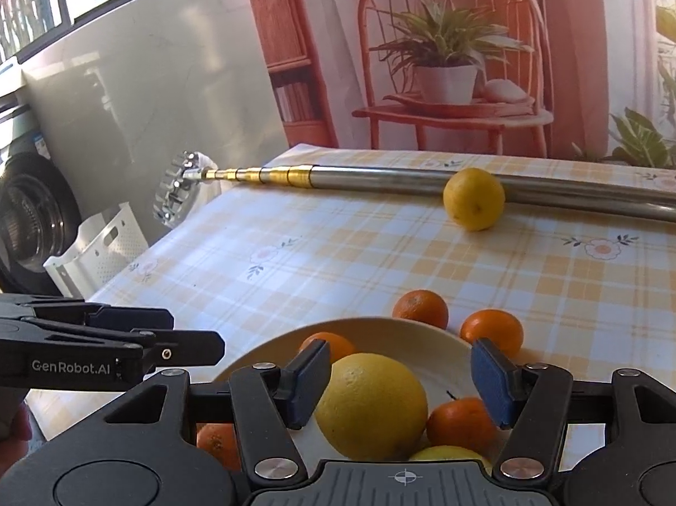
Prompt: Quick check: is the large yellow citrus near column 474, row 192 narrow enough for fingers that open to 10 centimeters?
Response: yes

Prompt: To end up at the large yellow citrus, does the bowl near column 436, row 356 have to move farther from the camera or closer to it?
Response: farther

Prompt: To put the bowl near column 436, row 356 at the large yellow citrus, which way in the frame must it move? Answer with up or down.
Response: up

